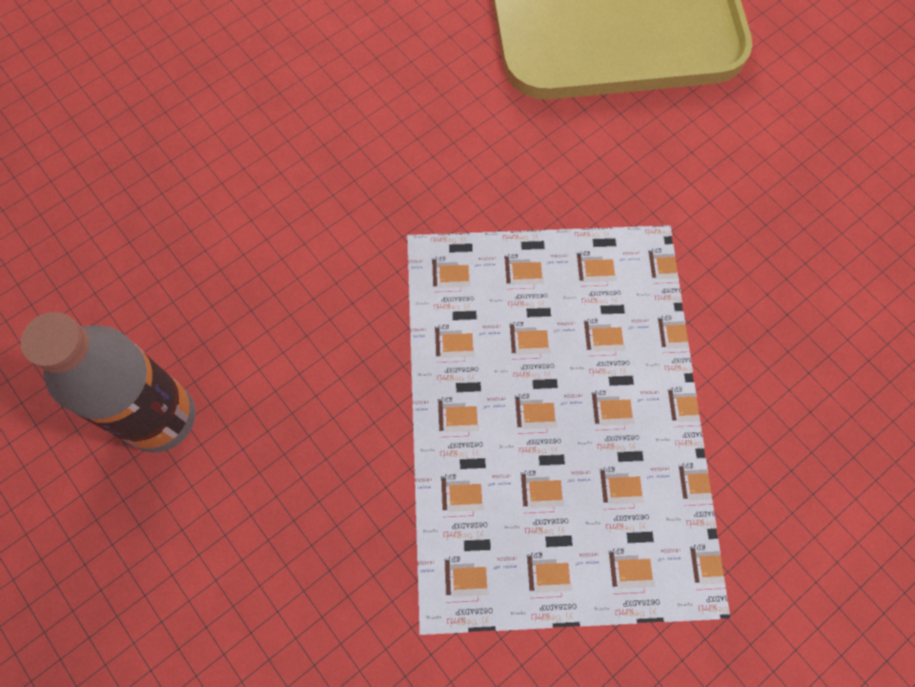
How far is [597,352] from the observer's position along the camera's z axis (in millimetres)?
600

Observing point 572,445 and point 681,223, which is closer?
point 572,445

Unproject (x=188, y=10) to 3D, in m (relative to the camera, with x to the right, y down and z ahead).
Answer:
(-0.237, -0.292, 0.699)

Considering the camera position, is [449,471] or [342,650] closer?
[342,650]

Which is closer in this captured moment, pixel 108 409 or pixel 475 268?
pixel 108 409

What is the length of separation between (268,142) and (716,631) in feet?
1.649

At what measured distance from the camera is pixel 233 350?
59.6cm

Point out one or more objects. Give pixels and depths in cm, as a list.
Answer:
- bottle (109, 382): 45.2 cm

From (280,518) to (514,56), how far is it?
0.427 m

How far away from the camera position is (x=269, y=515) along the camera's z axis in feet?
1.826

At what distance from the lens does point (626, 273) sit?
24.48 inches

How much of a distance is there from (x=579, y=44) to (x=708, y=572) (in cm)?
44.6

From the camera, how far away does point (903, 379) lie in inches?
23.49

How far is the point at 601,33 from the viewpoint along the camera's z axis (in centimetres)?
69.4

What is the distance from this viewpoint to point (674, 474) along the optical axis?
22.45 inches

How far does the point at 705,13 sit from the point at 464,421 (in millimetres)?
426

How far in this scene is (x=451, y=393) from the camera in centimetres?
58.8

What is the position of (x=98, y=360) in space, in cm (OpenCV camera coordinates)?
(-20.0, 0.9, 44.3)
